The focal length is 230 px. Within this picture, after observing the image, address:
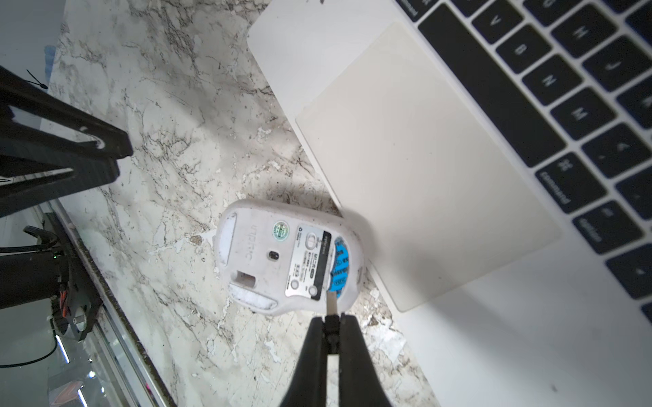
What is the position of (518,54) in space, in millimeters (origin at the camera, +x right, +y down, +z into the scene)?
(92, -67, 110)

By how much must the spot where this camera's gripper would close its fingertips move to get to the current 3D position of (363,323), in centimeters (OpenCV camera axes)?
(2.3, 2.3, 5.3)

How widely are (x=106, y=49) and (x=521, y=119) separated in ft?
1.513

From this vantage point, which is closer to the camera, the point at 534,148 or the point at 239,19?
the point at 534,148

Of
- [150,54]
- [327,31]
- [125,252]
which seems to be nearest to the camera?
[327,31]

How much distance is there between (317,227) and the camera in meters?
0.118

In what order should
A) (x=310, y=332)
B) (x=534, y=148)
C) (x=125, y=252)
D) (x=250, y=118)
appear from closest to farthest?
1. (x=310, y=332)
2. (x=534, y=148)
3. (x=250, y=118)
4. (x=125, y=252)

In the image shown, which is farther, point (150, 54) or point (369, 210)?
point (150, 54)

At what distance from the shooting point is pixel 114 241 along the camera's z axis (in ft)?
0.967

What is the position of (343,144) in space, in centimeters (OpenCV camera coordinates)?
(1.1, -3.5, 14.8)

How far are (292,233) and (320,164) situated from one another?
5.4cm

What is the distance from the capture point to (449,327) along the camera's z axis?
12.2cm

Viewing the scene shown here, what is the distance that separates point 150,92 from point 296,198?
22.9cm

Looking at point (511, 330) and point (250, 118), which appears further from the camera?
point (250, 118)

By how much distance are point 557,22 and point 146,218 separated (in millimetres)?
364

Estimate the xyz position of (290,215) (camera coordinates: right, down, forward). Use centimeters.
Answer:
(-2.0, 0.7, 12.4)

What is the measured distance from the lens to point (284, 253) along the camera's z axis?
122 millimetres

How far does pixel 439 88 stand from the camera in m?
0.125

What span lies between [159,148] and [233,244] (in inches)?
7.64

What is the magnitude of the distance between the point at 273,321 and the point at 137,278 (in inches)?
8.06

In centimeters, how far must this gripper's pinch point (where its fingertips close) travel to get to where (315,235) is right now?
4.2

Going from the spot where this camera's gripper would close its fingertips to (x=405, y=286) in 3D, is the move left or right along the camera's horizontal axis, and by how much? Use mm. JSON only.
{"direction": "right", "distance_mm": 45}

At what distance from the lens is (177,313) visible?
236 millimetres

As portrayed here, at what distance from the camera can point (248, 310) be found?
19.3 cm

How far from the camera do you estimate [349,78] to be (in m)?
0.148

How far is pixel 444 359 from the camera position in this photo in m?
0.124

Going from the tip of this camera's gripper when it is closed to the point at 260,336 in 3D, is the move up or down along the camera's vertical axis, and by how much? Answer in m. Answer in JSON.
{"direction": "down", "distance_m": 0.053}
